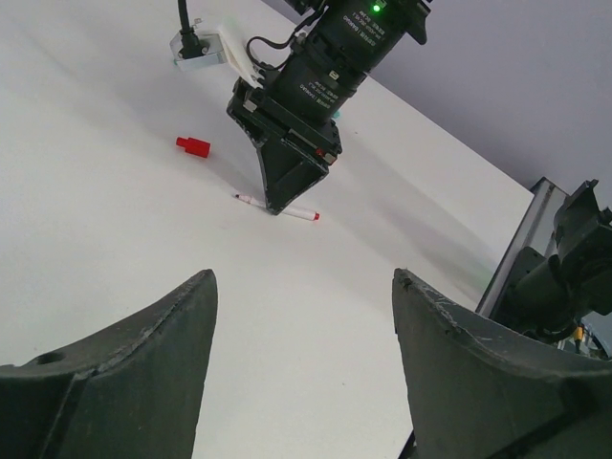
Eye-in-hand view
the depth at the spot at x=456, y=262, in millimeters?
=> approximately 459 mm
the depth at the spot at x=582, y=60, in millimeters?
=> approximately 565 mm
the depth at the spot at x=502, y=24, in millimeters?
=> approximately 597 mm
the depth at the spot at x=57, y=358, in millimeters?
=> approximately 76 mm
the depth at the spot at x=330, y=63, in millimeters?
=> approximately 313 mm
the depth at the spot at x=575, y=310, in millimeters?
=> approximately 379 mm
